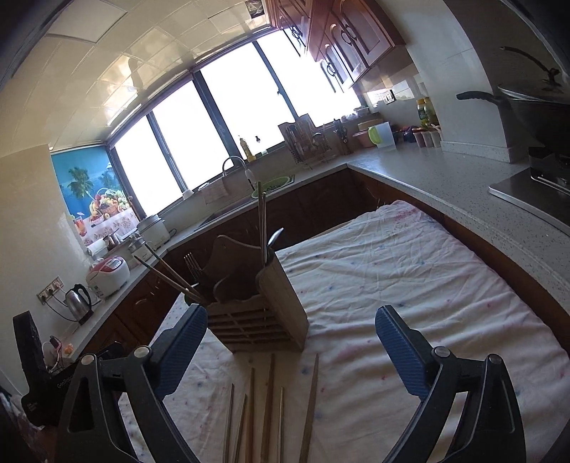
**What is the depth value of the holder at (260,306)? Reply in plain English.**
The depth is 0.9 feet.

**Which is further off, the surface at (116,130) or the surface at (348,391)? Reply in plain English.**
Looks like the surface at (116,130).

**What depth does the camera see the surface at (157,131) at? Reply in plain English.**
It's about 5.8 feet away.

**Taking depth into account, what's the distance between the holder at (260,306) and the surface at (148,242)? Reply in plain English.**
It comes to 5.7 feet.

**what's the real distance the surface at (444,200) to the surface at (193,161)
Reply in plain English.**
Straight line: 7.1 feet.

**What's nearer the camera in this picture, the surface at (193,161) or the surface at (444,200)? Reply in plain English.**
The surface at (444,200) is closest.

